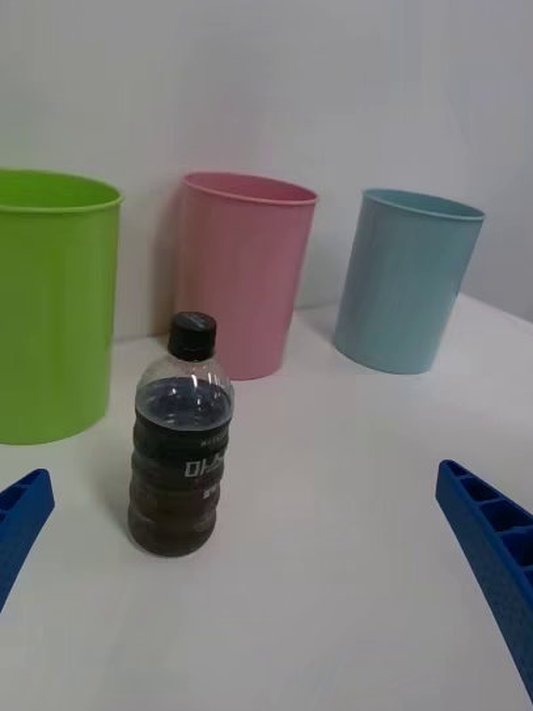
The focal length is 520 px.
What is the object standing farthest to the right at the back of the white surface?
A light blue bin
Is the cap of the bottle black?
Yes, it is black.
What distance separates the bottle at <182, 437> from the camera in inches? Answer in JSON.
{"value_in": 13}
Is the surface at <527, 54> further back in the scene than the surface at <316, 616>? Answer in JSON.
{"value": true}
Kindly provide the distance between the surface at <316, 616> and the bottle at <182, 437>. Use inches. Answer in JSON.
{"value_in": 6}
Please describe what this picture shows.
A clear plastic bottle of dark liquid stands on a white surface in front of green, pink and light blue bins, with parts of a blue gripper visible at the left and right edges.
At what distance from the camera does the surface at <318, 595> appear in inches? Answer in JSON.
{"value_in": 15}
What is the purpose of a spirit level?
A spirit level is used to check whether a surface is perfectly horizontal or vertical.
